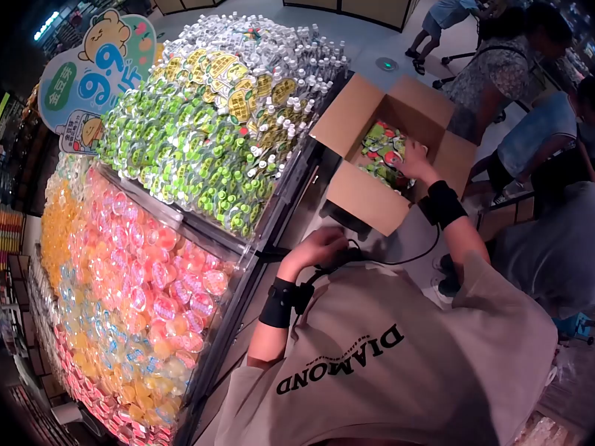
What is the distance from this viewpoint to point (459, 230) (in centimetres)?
36.9

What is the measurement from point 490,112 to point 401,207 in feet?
2.480

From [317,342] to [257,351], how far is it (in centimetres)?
17.8

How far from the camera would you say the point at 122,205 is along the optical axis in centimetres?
55.9

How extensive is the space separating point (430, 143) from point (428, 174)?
0.418 meters

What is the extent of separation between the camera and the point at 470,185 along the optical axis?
1385 millimetres

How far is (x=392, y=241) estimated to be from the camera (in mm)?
1524

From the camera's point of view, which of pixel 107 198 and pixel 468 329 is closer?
pixel 468 329

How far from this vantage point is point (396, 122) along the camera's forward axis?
2.425 feet

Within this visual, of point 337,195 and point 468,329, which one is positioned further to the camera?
point 337,195

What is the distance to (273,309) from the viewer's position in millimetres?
446

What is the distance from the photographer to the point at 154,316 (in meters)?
0.570

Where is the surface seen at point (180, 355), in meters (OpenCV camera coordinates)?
(-0.378, 0.415, 0.564)

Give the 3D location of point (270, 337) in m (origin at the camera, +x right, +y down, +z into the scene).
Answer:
(-0.060, 0.240, 0.435)

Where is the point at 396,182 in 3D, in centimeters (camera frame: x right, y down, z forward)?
(33.7, -14.1, 72.6)

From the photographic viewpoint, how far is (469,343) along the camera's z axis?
14.5cm

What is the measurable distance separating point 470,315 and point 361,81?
2.383 feet

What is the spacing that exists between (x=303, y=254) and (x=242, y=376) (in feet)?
0.907

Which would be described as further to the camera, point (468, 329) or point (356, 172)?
point (356, 172)

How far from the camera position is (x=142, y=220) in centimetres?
60.4

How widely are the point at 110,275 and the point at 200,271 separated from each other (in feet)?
1.140
